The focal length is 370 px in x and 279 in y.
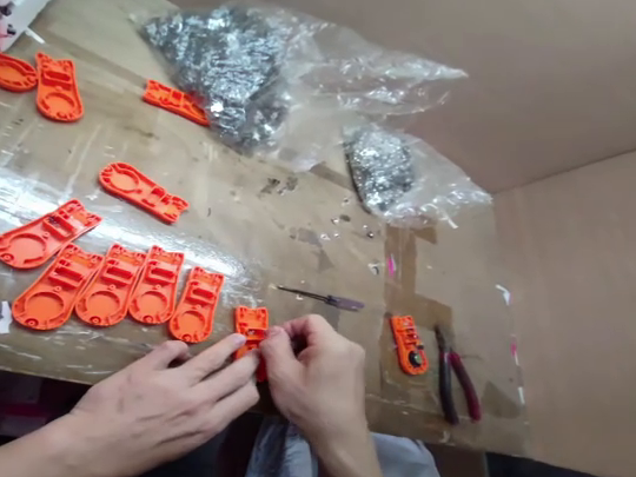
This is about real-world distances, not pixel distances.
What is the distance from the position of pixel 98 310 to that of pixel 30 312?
5.0 cm

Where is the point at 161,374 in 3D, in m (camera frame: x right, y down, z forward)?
(-0.109, 0.131, 0.242)

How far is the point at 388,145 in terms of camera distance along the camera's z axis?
614mm

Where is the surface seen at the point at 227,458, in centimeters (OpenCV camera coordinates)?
(-14.8, 51.0, 59.6)

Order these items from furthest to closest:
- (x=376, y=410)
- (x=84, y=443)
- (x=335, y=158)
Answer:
(x=335, y=158)
(x=376, y=410)
(x=84, y=443)

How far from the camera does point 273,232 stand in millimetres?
433

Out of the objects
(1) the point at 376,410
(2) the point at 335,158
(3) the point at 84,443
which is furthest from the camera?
(2) the point at 335,158

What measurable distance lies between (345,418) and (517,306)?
54.0 cm

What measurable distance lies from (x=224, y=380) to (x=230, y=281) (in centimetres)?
12.9

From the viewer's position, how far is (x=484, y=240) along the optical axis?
80.1 centimetres

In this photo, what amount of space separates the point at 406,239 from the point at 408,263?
4.8 centimetres

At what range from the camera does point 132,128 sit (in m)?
0.353

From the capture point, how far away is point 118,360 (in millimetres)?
250

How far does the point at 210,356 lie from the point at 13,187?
24.4 centimetres

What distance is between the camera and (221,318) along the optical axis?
33.5 cm

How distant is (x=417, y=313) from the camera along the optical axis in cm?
56.1

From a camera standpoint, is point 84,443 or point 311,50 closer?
point 84,443

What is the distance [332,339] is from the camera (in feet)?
1.017

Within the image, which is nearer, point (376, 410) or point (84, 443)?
point (84, 443)

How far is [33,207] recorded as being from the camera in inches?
9.80

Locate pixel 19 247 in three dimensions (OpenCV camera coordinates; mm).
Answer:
(-218, 5, 227)

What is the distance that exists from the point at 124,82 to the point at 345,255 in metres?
0.366
